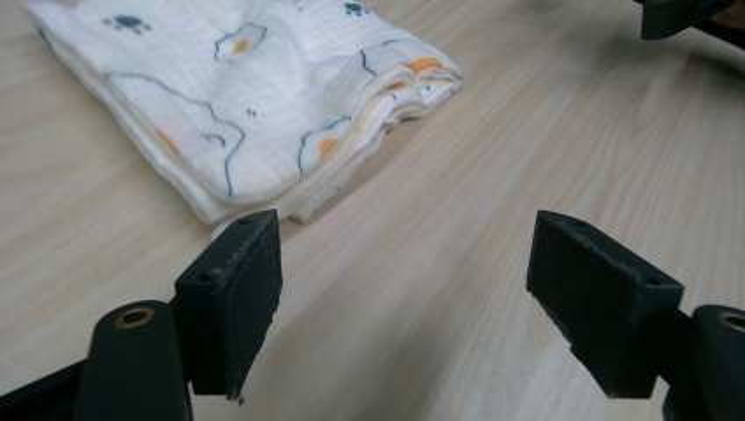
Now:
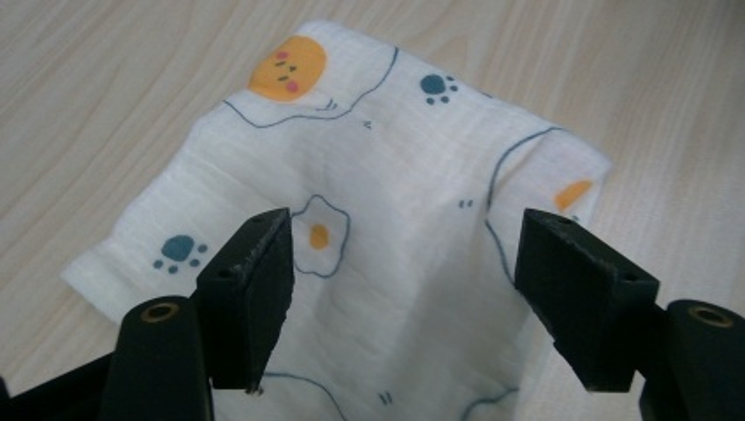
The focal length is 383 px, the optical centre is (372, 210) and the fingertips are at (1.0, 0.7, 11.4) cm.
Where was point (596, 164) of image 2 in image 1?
[447, 58]
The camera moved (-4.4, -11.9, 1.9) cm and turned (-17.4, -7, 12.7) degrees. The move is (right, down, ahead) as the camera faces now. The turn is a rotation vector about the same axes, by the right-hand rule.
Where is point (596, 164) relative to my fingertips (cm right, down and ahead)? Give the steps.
Same point in image 1: (447, 58)
Lens distortion: small
With the camera's turn undone = (447, 58) rotated by (17.4, 7, -12.7) degrees = (459, -131)
Parallax in y = -131 - 164 = -295 px
Pixels from centre = -131 - 210 = -341 px
Depth = (focal length × move down - pixels from centre × move ahead) / parallax = (383 × (-11.9) - (-341) × 1.9) / (-295) = (-4557.7 - (-647.9)) / (-295) = -3909.8 / (-295) = 13.3 cm
Right of the camera = (x - centre x) × depth / focal length = (596 - 372) × 13.3 / 383 = 7.8 cm
Down from the camera = (y - centre y) × depth / focal length = (164 - 210) × 13.3 / 383 = -1.6 cm
Offset = (right, down, depth) - fingertips = (7.8, -1.6, 13.3) - (1.0, 0.7, 11.4) = (6.8, -2.3, 1.9) cm
Between the fingers? no
